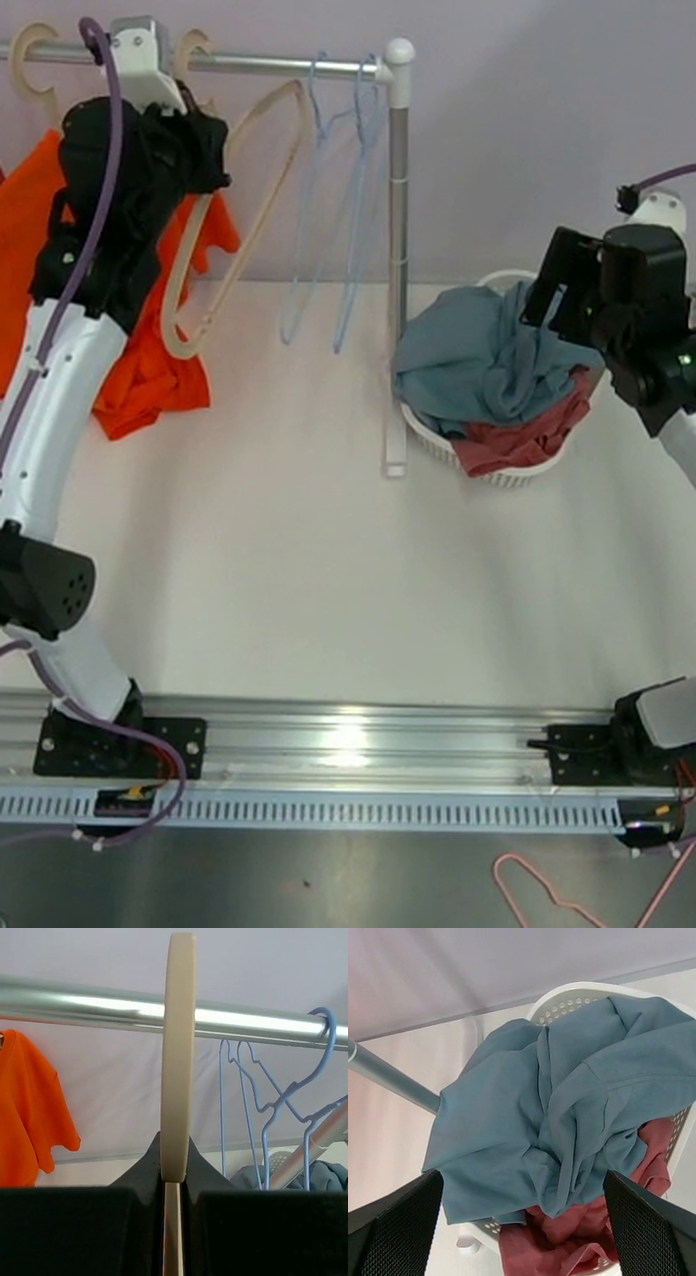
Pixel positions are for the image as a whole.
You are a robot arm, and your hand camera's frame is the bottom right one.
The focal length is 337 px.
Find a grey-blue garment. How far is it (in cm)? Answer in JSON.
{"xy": [574, 1099], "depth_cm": 28.6}
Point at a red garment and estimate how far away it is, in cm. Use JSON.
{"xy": [548, 1250], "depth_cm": 36.9}
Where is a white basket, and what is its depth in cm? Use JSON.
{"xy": [574, 1000], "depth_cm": 45.3}
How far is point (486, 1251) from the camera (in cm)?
46.8
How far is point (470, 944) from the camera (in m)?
0.462
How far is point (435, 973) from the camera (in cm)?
51.1
